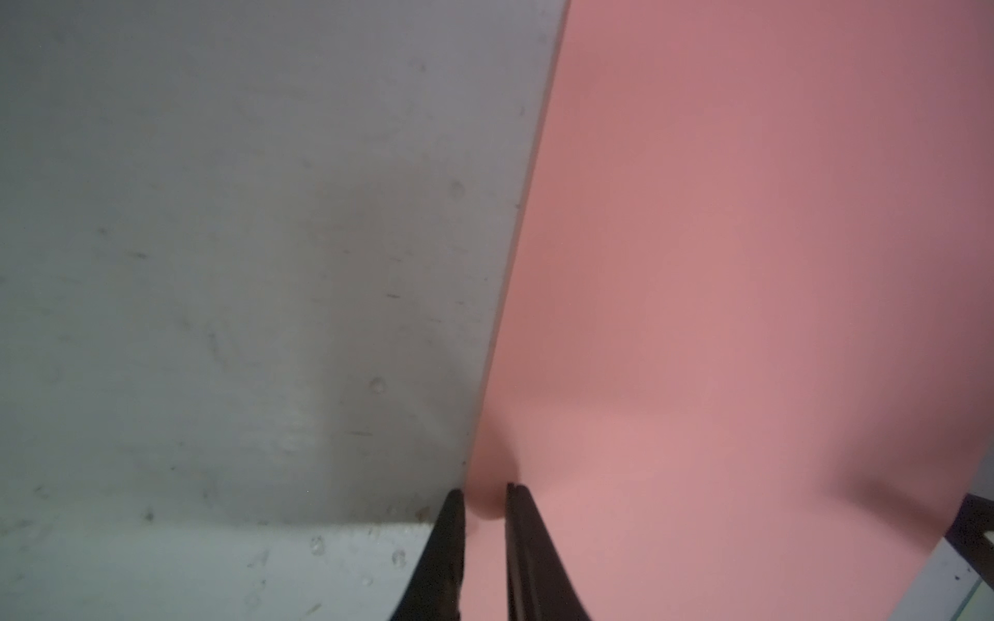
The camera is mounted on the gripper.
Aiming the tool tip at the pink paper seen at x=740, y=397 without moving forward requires 7.1 cm to the right and 2.1 cm up.
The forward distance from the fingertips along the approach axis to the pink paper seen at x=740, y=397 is 1.5 cm.
